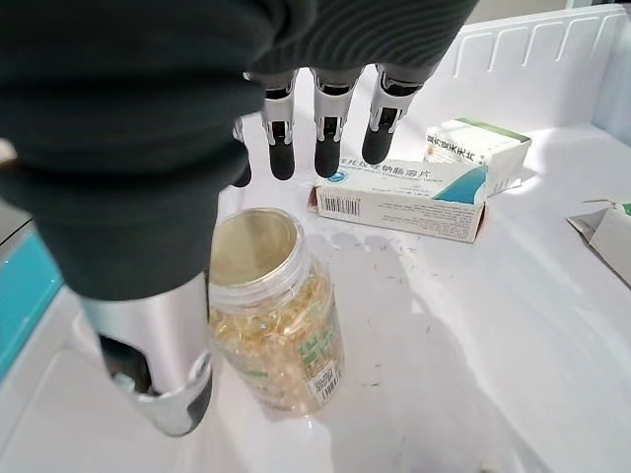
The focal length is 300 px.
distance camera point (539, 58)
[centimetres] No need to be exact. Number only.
26
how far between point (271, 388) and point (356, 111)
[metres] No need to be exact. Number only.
0.25
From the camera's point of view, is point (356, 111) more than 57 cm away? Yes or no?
no
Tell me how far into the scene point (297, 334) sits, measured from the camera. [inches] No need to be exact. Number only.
4
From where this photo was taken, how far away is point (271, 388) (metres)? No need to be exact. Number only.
0.13
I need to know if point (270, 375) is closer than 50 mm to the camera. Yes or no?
no
